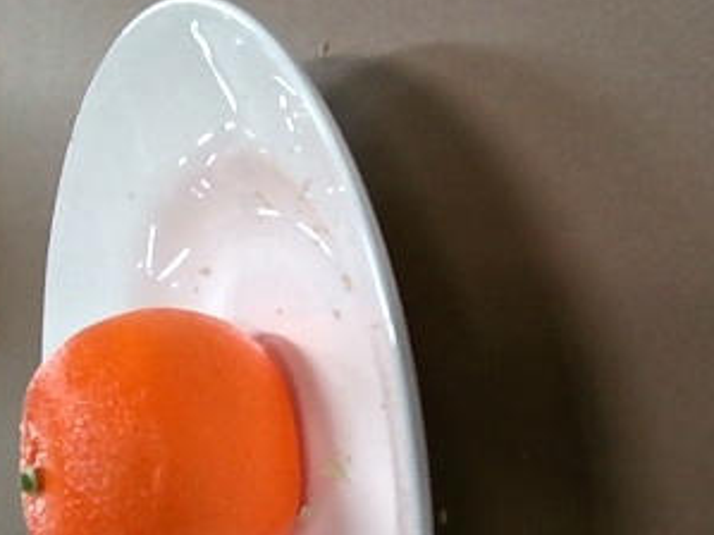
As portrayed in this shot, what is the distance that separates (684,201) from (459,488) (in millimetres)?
77

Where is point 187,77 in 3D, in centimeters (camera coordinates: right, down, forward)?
(-4.0, -4.5, 23.0)

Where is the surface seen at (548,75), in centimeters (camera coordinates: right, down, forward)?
(3.4, -3.4, 16.5)

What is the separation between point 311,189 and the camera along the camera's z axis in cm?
21.0

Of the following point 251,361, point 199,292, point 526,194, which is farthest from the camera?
point 199,292

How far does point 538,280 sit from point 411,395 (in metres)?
0.042

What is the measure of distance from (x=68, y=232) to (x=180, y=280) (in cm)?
4.6

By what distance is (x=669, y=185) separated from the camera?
142 mm

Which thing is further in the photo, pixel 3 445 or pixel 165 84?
pixel 3 445

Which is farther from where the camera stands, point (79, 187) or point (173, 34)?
point (79, 187)

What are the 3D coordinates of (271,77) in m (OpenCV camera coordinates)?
(-0.017, -0.038, 0.192)

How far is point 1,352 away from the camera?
0.547 metres

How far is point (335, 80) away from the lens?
22.8 cm

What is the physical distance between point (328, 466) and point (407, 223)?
0.061 metres

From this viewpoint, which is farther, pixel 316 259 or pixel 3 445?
pixel 3 445

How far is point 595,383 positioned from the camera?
154mm

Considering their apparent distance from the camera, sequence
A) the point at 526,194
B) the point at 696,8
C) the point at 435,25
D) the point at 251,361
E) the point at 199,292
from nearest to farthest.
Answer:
the point at 696,8 → the point at 526,194 → the point at 435,25 → the point at 251,361 → the point at 199,292

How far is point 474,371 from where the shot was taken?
181 mm

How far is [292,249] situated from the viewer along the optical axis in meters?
0.228

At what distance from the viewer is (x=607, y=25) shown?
15.4 cm

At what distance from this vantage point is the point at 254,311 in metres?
0.249

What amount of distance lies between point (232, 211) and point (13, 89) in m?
0.307
